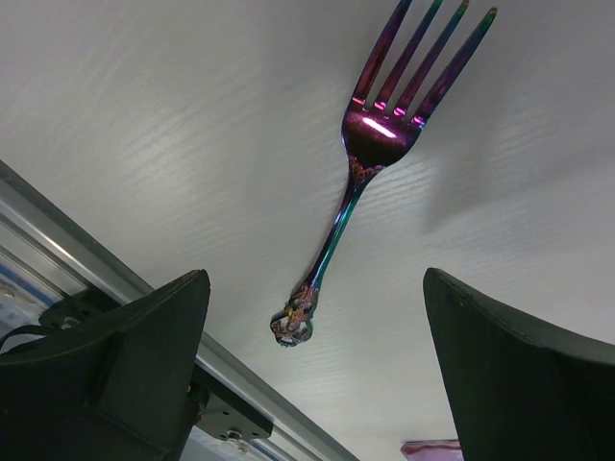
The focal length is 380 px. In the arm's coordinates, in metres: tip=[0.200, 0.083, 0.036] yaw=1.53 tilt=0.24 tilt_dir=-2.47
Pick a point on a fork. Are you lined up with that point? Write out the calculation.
Fork: pixel (381, 132)
Spot straight below the gripper: (324, 236)
Gap right in the image ≈ 0.020 m
Gap up in the image ≈ 0.052 m
Image right, in the arm's axes = (cos(yaw), sin(yaw)) = (cos(1.53), sin(1.53)) = (0.041, 0.999)
Image up, in the arm's axes = (-sin(yaw), cos(yaw)) = (-0.999, 0.041)
Move = gap right * image right + gap up * image up = 0.020 * (0.041, 0.999) + 0.052 * (-0.999, 0.041) = (-0.051, 0.022) m
New position = tip + move = (0.200, 0.083) + (-0.051, 0.022) = (0.149, 0.105) m
Distance to move = sqrt((-0.051)^2 + 0.022^2) = 0.056 m
Lined up (within 0.02 m)? 0.056 >= 0.02, so no
